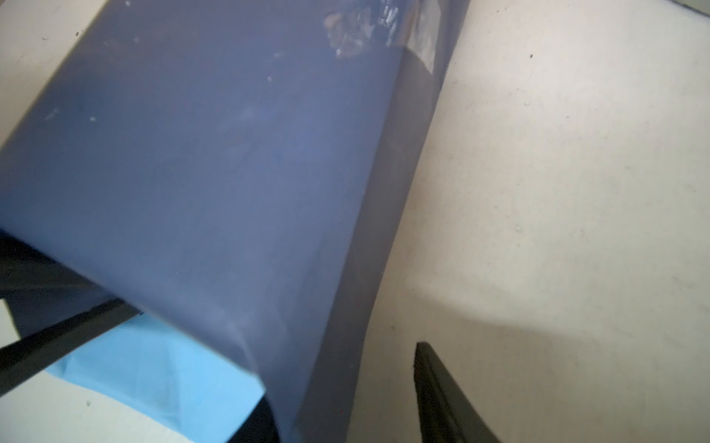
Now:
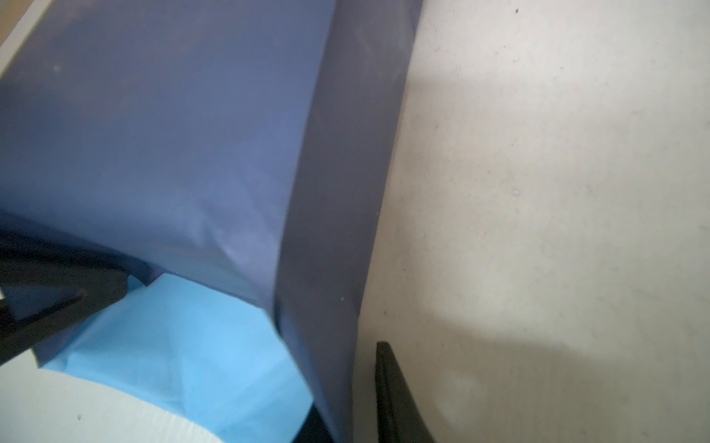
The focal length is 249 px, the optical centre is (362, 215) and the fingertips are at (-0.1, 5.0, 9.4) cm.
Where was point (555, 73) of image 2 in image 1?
[562, 121]
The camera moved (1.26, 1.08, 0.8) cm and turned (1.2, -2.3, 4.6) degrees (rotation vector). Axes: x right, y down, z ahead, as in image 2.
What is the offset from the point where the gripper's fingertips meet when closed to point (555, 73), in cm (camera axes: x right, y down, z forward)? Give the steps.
In image 1: (562, 121)
Lens distortion: small
Without the rotation = (562, 121) rotated by (-1.2, 2.3, -4.6) degrees = (569, 107)
Parallax in y = 107 - 73 = 34 px
Pixels from centre = 107 - 215 = -108 px
Depth = (focal length · move down - pixels from centre · move ahead) / parallax = (249 · 1.08 - (-108) · 0.8) / 34 = (268.92 - (-86.4)) / 34 = 355.32 / 34 = 10.5 cm
Right of the camera ≈ 8.2 cm
Down from the camera ≈ -5.7 cm
From the fingertips = (right, down, depth) - fingertips = (8.2, -5.7, 10.5) - (-0.1, 5.0, 9.4) = (8.3, -10.7, 1.1) cm
Between the fingers? no
